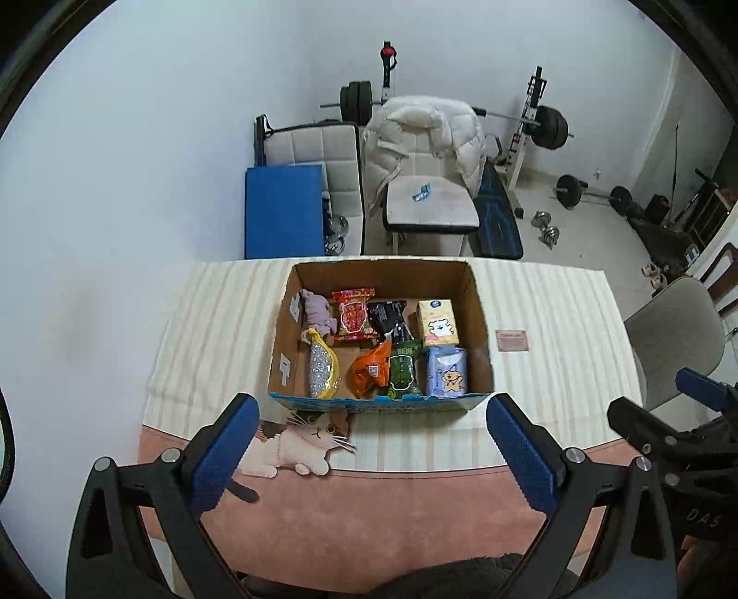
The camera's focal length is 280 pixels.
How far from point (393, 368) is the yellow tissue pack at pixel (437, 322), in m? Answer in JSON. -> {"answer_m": 0.12}
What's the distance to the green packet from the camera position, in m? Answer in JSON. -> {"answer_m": 0.46}
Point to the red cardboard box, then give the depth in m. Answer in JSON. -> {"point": null, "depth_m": null}
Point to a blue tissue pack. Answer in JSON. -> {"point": [447, 372]}
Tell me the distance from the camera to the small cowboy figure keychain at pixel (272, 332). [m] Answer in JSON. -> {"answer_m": null}
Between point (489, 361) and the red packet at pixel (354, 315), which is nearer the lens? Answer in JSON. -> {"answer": "point (489, 361)"}
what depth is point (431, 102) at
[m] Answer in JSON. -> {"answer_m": 1.03}
